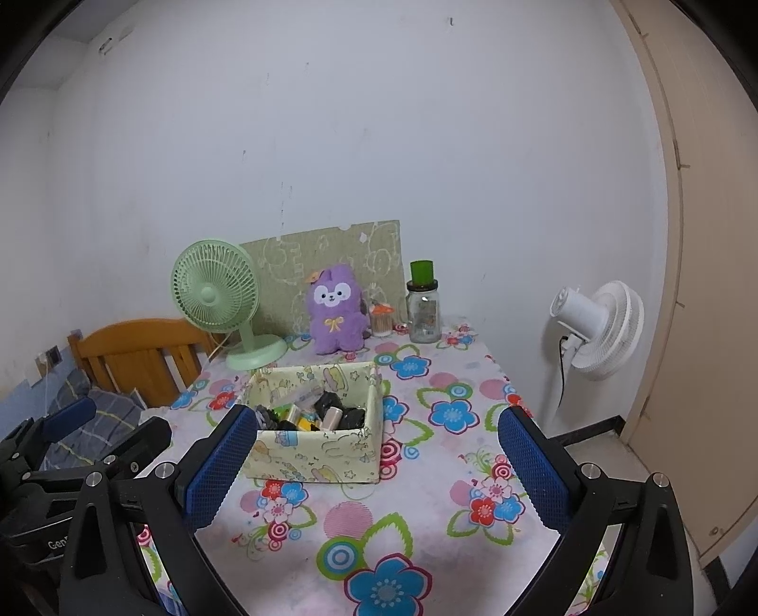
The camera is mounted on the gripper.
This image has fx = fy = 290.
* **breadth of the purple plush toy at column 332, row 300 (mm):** 126
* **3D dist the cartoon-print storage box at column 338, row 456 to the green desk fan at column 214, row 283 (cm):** 43.4
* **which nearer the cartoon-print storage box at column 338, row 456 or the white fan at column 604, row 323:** cartoon-print storage box
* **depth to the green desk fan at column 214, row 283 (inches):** 20.9
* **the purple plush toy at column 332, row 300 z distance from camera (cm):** 68.3
